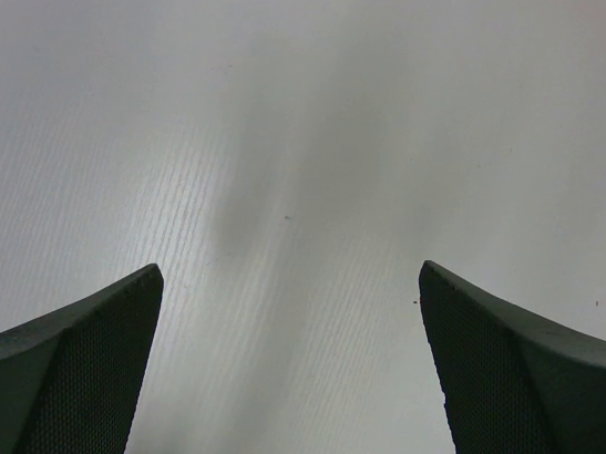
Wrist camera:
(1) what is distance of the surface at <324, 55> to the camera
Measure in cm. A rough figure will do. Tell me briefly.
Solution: 29 centimetres or so.
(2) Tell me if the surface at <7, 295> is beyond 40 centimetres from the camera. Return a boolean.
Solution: false
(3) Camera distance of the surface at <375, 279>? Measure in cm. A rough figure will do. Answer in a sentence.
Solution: I'd say 31 centimetres.
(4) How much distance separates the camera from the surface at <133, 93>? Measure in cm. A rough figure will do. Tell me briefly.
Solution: Close to 27 centimetres.
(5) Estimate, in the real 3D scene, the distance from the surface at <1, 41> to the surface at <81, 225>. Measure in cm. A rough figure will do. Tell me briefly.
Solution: approx 12 centimetres
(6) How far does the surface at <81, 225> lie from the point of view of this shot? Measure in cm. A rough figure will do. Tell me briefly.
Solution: Maybe 28 centimetres.
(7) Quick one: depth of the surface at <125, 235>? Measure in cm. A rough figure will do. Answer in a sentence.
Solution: The surface at <125, 235> sits about 28 centimetres away.
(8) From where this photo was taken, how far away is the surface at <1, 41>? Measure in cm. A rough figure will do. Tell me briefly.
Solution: Estimated at 26 centimetres.
